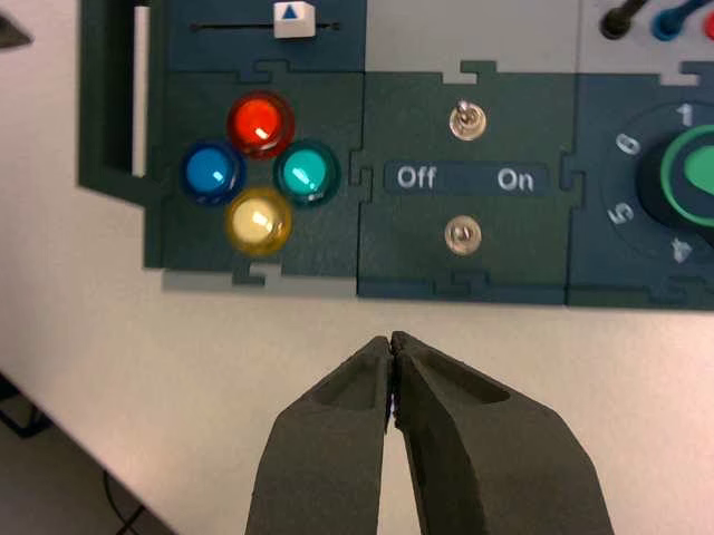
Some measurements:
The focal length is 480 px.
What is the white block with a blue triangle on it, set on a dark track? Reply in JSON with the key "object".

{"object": "slider knob"}

I'd like to know the distance between the bottom switch at <462, 235> and the surface at <42, 338>. In millimetres, please.

306 mm

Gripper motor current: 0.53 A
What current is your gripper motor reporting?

My gripper motor is reporting 0.53 A.

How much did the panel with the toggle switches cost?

Can't tell from the photo.

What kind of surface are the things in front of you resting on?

They are resting on a plain, pale tabletop.

Estimate the distance between the camera and the surface at <20, 308>. In millimetres, please.

342 mm

From where the camera sits, does the surface at <42, 338> lie nearer than the bottom switch at <462, 235>?

nope

